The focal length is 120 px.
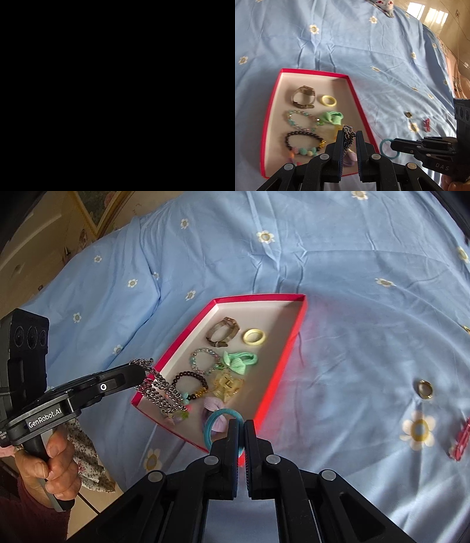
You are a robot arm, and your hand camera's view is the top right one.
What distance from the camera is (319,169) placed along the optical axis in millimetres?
61

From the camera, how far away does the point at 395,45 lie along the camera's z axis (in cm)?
60.3

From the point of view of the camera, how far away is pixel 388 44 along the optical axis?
58.9cm

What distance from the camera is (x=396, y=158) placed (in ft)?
0.727

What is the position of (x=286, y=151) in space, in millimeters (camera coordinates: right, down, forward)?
(-117, 98, 166)

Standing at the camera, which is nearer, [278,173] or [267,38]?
[278,173]

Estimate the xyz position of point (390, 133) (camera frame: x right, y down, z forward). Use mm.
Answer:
(99, 95, 278)

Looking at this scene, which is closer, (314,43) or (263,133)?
(263,133)

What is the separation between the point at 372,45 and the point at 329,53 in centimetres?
22.8

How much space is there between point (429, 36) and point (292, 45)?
3.146 ft

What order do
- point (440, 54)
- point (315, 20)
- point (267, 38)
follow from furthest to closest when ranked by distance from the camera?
point (440, 54), point (315, 20), point (267, 38)

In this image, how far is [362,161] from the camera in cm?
7.3

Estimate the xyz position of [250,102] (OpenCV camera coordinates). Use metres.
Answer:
(-0.264, 0.011, 0.218)

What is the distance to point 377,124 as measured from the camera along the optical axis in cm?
28.9

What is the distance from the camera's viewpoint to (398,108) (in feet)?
1.207

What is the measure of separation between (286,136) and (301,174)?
0.515ft

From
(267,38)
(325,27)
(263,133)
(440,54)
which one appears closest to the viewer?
(263,133)

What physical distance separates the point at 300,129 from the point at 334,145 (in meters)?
0.148

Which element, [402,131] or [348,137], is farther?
[402,131]

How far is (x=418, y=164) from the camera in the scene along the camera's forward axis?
21.3 centimetres

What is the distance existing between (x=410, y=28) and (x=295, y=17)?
67.5cm

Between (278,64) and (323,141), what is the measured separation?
34.3cm

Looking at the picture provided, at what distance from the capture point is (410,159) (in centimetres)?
22.4
